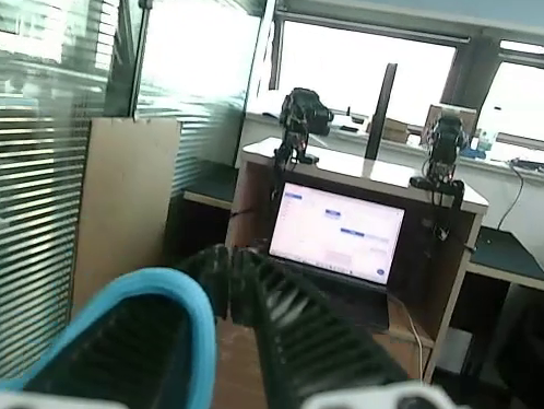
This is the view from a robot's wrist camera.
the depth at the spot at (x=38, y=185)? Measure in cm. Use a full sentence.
The spot at (x=38, y=185) lies at roughly 122.5 centimetres from the camera.
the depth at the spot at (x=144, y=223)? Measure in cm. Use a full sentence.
The spot at (x=144, y=223) lies at roughly 176.4 centimetres from the camera.
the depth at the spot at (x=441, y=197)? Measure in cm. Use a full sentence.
The spot at (x=441, y=197) lies at roughly 140.4 centimetres from the camera.
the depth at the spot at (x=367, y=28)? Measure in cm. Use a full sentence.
The spot at (x=367, y=28) lies at roughly 252.4 centimetres from the camera.
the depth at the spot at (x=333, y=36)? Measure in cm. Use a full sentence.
The spot at (x=333, y=36) lies at roughly 256.8 centimetres from the camera.
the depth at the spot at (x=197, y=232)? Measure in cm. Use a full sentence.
The spot at (x=197, y=232) lies at roughly 225.1 centimetres from the camera.
